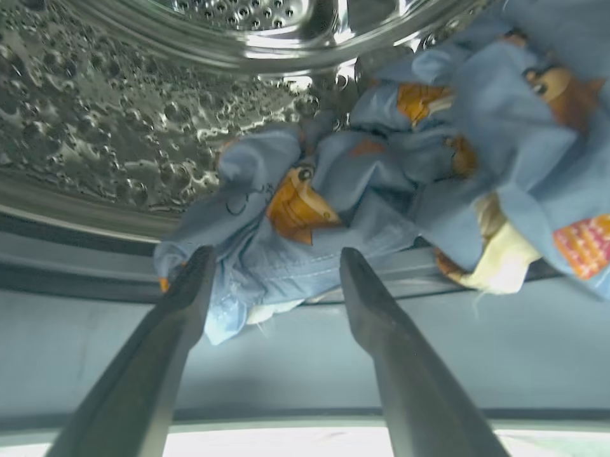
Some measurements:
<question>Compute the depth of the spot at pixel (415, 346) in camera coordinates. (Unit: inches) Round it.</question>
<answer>3 inches</answer>
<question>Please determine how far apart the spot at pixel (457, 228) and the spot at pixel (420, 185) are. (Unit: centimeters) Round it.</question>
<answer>3 centimeters</answer>
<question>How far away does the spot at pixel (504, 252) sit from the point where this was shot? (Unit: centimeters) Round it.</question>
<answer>12 centimeters</answer>
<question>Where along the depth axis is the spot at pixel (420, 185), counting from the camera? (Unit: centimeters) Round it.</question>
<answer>14 centimeters</answer>
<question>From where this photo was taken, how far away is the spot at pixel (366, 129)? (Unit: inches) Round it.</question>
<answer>7 inches</answer>
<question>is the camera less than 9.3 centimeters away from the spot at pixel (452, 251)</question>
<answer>no</answer>
